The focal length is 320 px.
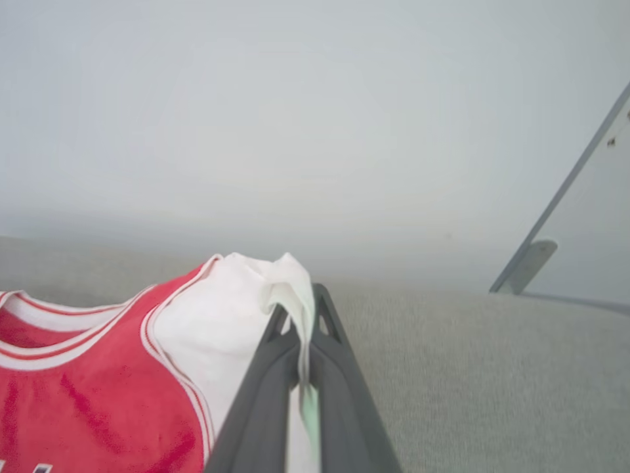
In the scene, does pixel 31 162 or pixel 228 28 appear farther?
pixel 31 162

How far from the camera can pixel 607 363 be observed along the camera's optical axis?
0.302 m

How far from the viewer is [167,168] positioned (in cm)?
43.3

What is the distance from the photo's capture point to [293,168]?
41.2 centimetres

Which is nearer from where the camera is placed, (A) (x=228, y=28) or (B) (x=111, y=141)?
(A) (x=228, y=28)

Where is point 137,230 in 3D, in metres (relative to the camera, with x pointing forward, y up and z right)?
(0.542, 0.010, -0.303)

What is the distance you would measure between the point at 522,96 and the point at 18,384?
0.489m

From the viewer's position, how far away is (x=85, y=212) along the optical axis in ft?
1.719

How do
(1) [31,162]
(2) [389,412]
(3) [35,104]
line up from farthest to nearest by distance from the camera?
(1) [31,162] → (3) [35,104] → (2) [389,412]

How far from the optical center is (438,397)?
0.277m

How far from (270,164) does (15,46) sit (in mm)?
300

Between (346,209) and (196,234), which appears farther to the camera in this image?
(196,234)

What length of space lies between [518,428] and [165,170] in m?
0.472

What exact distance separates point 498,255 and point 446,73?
0.956 ft

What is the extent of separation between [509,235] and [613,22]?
0.259 metres

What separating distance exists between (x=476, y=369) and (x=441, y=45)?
289 mm

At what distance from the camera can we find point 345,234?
19.29 inches

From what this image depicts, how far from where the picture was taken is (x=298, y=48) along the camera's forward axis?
0.996 ft

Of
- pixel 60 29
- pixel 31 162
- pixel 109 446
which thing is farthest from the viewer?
pixel 31 162

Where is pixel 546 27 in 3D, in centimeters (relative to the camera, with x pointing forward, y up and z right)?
(27.3, 17.5, 19.3)

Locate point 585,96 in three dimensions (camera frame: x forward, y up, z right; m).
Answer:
(0.313, 0.133, 0.257)

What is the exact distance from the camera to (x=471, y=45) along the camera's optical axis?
0.950 ft

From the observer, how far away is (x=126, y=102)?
14.31 inches
